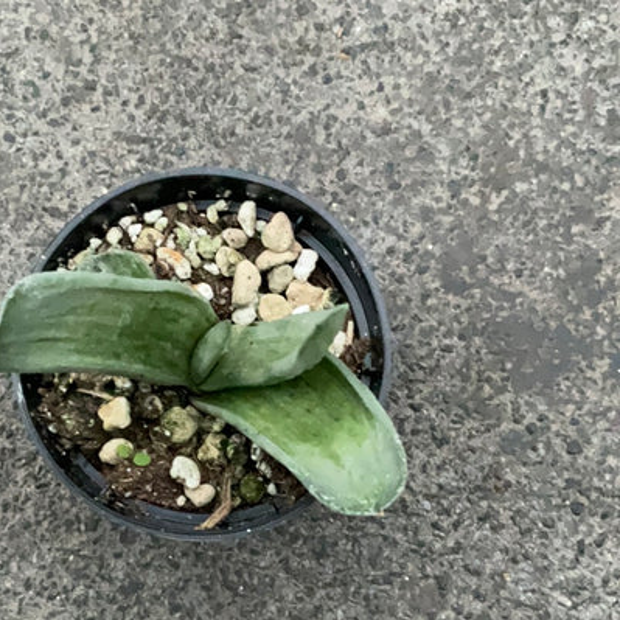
What's your best estimate of how long the small stone near column 246, row 283 is? No need to be exact. Don't use digits.

One centimetre

width of the black plastic pot near column 205, row 193? No need to be exact. Don't use digits.

Nine centimetres

How wide should I open the fingers to get around the pot rim near column 182, row 518? No need to be exact. Don't use digits.

Nine centimetres

Before I do anything, I need to know how wide the plant rosette near column 204, row 365 is. No need to be exact. Don't use digits.

Nine centimetres

